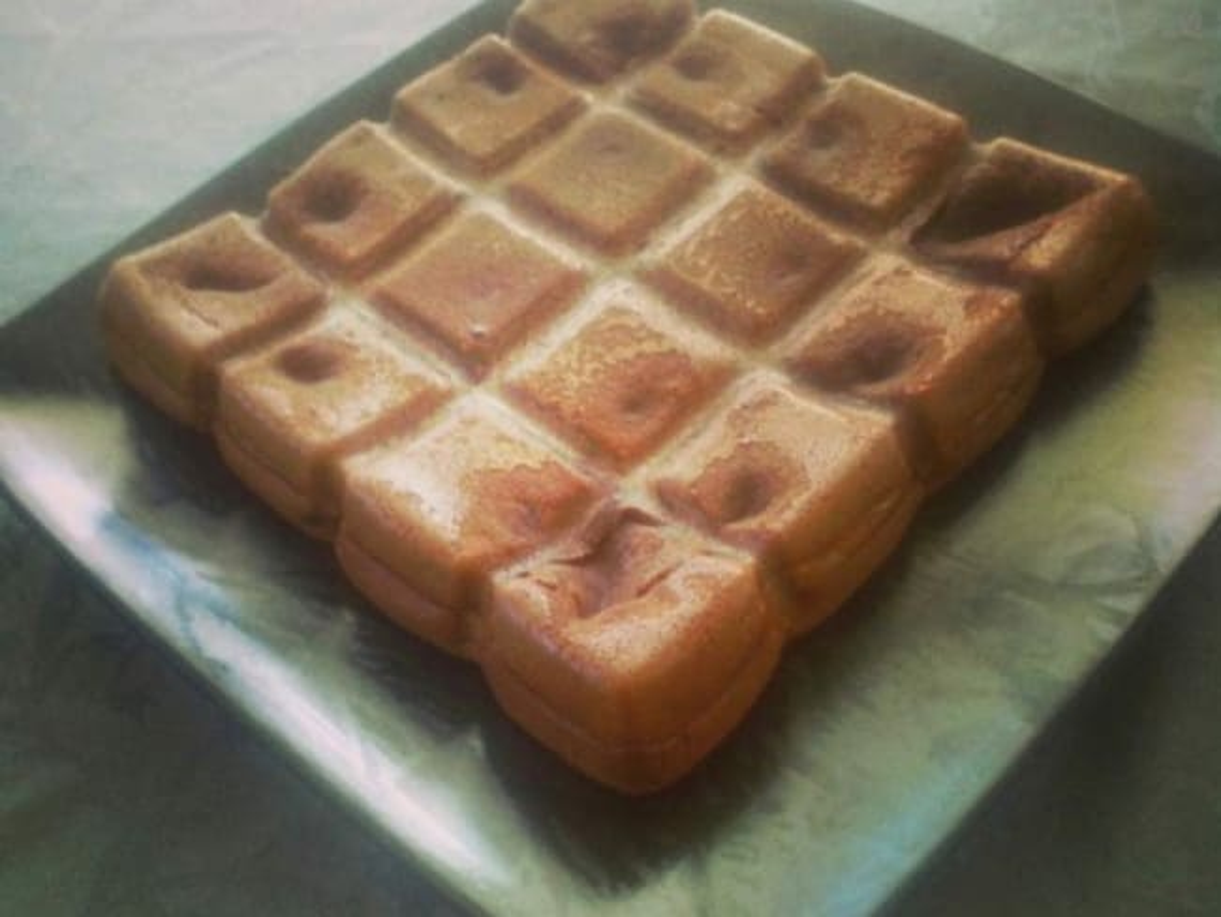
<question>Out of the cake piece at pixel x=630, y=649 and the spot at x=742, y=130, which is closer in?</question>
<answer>the cake piece at pixel x=630, y=649</answer>
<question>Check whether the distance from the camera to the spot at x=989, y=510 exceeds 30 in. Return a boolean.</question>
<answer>false</answer>
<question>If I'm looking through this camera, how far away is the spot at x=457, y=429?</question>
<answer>16.1 in</answer>
